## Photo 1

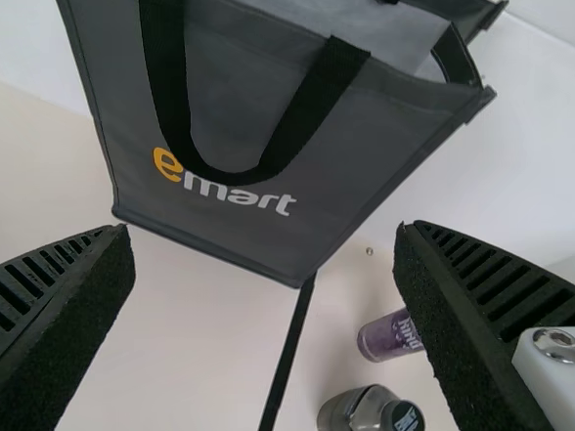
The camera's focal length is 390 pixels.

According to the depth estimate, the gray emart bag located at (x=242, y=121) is 11.5in from the camera.
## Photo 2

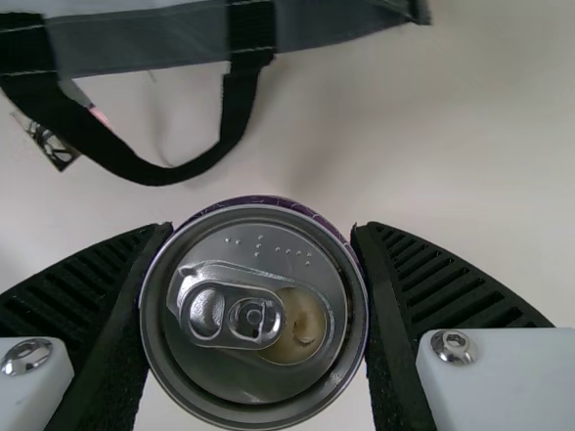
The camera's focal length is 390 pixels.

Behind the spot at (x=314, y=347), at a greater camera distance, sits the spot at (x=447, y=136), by 8.6in.
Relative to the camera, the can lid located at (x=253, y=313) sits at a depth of 3.4in.
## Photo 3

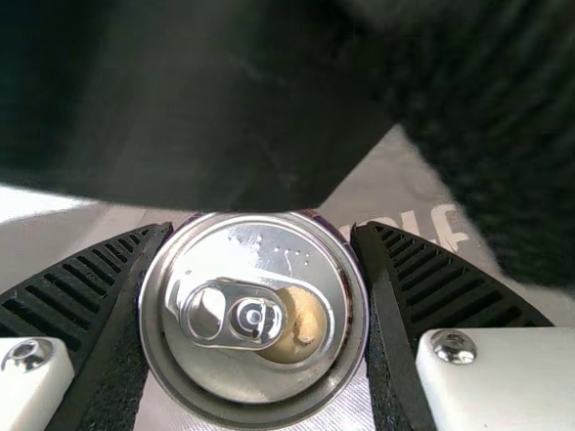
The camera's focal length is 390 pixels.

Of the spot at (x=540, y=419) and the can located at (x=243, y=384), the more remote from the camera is the can located at (x=243, y=384).
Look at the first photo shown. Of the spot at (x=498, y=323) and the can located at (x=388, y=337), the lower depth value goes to the spot at (x=498, y=323).
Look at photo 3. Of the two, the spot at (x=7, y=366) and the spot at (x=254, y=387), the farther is the spot at (x=254, y=387).
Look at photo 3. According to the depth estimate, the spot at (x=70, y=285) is 3.4in from the camera.
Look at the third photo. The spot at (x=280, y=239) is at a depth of 3.7in.
